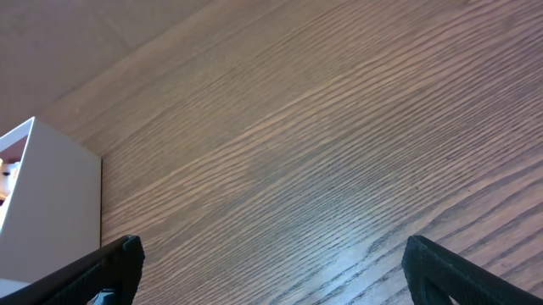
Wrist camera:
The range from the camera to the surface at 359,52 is 30.5 centimeters.
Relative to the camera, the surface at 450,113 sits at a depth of 22.4 centimeters.
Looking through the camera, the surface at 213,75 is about 38.7 centimeters away.
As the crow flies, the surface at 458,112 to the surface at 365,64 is 10.5 centimeters.
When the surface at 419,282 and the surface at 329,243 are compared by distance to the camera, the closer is the surface at 419,282.
